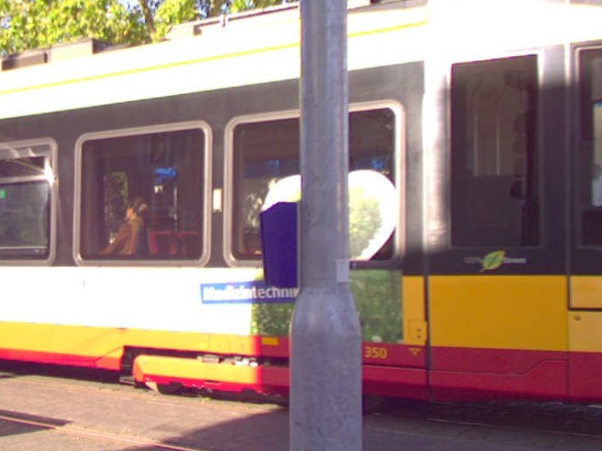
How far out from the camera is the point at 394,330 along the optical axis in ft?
23.2

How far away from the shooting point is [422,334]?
6975 mm

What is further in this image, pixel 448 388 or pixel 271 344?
pixel 271 344

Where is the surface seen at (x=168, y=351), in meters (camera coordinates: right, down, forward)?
(-1.19, 1.12, 7.93)

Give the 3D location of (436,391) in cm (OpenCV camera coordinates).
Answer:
(97, 121, 700)

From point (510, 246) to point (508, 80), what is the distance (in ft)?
3.74

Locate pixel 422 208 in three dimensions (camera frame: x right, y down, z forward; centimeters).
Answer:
(87, -12, 702)

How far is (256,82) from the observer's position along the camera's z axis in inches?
302

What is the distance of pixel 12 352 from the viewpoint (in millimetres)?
8751

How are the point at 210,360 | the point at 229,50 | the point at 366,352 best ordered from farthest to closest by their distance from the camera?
the point at 210,360, the point at 229,50, the point at 366,352

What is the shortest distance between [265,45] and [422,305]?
248 cm

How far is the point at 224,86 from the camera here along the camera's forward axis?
777 cm

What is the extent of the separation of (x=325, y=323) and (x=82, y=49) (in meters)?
3.88

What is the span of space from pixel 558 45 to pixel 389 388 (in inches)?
106

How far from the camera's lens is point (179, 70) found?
7963 mm

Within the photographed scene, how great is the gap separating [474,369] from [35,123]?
15.7 feet

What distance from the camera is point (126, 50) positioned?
28.0 feet

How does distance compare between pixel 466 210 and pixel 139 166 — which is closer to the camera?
pixel 466 210

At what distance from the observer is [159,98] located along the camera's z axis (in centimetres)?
812

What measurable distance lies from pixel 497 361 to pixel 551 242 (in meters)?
0.90

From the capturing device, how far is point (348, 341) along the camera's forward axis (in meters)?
7.22

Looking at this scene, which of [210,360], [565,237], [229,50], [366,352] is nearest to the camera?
[565,237]

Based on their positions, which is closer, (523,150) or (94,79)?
(523,150)
